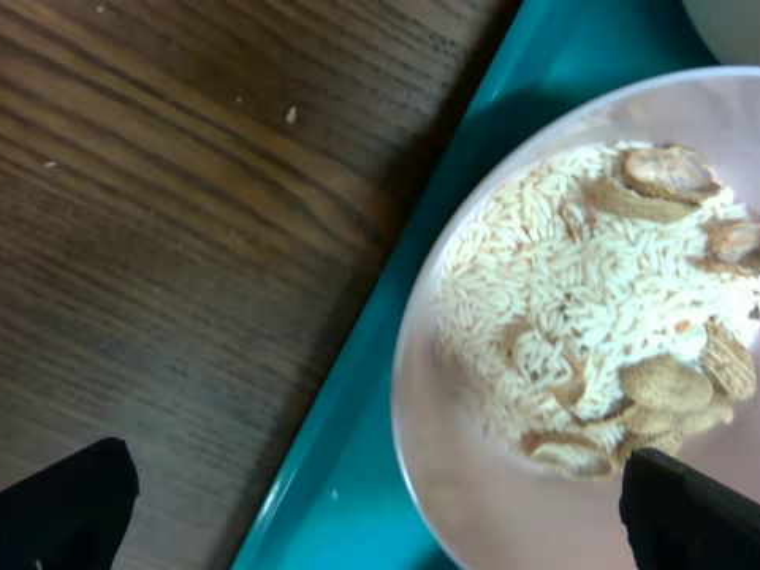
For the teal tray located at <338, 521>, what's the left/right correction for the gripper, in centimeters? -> left 1.2
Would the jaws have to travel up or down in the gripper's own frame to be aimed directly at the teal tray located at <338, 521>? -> down
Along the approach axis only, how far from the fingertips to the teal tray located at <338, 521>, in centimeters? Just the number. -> 4.0
